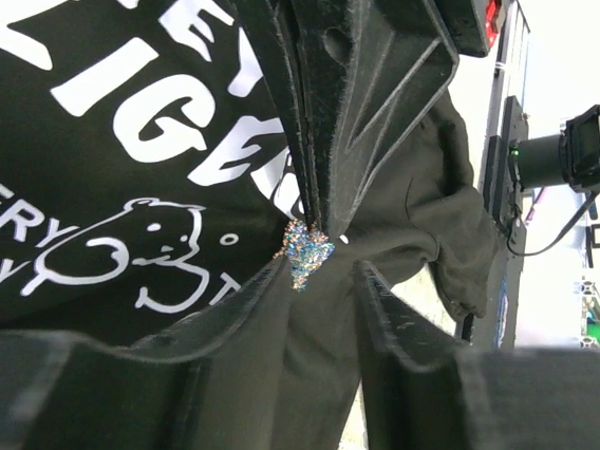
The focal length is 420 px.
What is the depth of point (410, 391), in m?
0.046
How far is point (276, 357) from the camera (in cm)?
11.4
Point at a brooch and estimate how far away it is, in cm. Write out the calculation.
Pixel: (304, 249)
Endpoints: (283, 241), (318, 267)
Apparent size = √((318 − 283)² + (267 − 241)²) = 44 px
Real size ≈ 1.7 cm
Depth = focal length × real size / apparent size = 420 × 1.7 / 44 = 16.2 cm
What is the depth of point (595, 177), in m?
0.450
